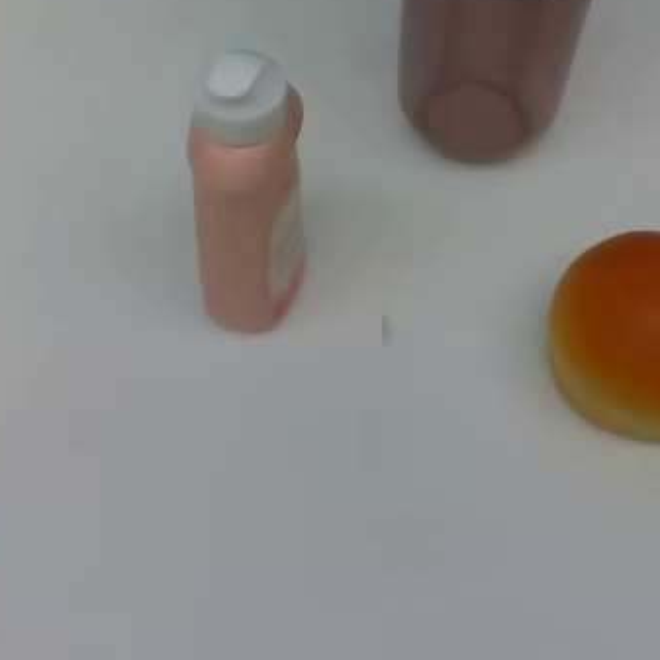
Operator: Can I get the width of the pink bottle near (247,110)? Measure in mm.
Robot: About 33mm
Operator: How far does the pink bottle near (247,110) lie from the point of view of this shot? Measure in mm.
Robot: About 331mm
